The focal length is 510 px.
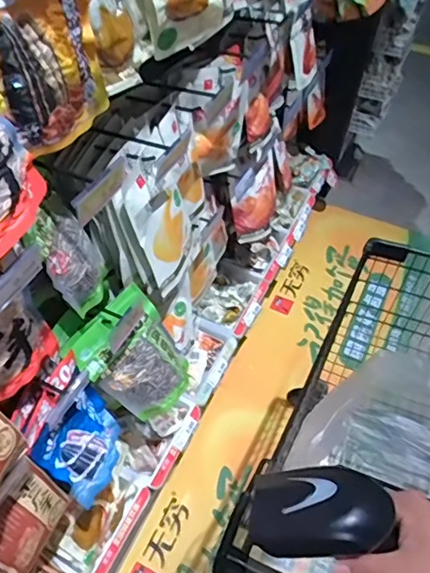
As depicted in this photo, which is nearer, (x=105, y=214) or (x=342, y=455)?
(x=105, y=214)

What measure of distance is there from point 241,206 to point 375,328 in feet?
1.527

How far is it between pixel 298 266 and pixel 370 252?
91.1 cm

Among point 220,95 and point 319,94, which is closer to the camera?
point 220,95

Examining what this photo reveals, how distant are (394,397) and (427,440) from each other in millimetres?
108

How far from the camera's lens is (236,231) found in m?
1.440

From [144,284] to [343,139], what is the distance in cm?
144.7

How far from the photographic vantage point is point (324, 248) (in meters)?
2.064

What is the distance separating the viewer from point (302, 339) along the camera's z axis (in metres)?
1.793

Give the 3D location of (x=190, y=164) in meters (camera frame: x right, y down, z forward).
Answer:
(-0.049, -0.238, 0.993)

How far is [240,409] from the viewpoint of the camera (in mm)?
1602

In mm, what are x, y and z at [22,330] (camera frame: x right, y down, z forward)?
(-265, 61, 679)

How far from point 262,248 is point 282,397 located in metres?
0.498

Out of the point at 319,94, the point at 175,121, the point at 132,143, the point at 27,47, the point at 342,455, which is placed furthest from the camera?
the point at 319,94

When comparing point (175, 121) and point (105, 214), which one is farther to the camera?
point (175, 121)

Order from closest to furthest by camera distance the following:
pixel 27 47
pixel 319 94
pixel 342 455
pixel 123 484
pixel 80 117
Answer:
1. pixel 27 47
2. pixel 80 117
3. pixel 342 455
4. pixel 123 484
5. pixel 319 94

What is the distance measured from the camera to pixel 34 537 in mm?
806

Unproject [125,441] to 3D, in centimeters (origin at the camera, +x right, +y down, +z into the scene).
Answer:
(-22.8, 39.3, 127.6)

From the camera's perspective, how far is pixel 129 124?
0.896 metres

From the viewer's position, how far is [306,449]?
3.486 ft

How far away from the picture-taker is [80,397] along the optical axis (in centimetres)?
88.7

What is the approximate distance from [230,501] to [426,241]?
1.412 m

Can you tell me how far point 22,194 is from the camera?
0.501m
